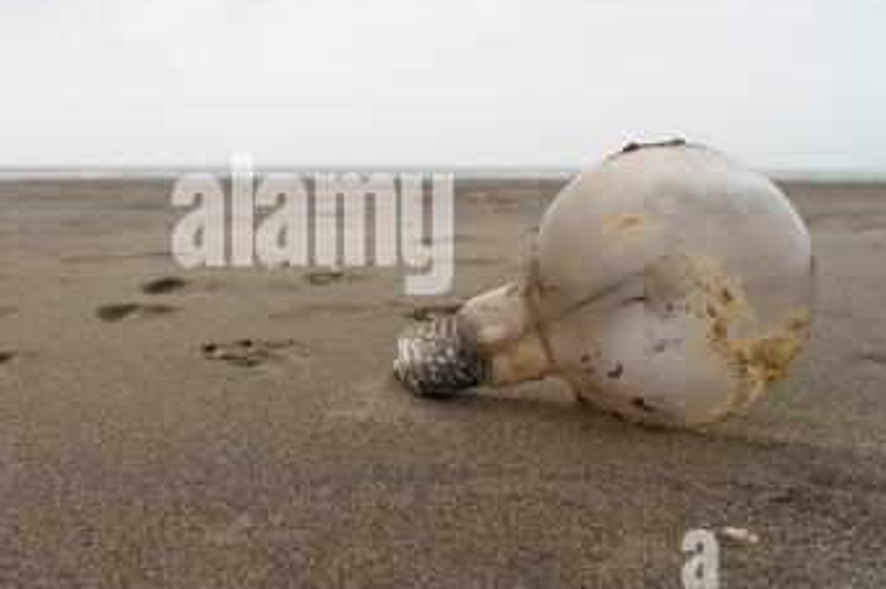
In this image, the depth of the beach debris @ <639, 293> is roughly 32.0 cm.
The screw thread on base @ <433, 358> sits 38.4 cm from the camera.
The image puts the spot at pixel <691, 290> at a depth of 31.4 cm.
In this image, the depth of the spot at pixel <637, 209> is roughly 32.2 cm.
The spot at pixel <642, 254> appears at a camera distance of 31.9 cm.
From the spot at pixel <691, 290> to the spot at pixel <702, 165> it is 4.2 cm.
From the lens, the spot at pixel <702, 165> is about 32.4 cm away.
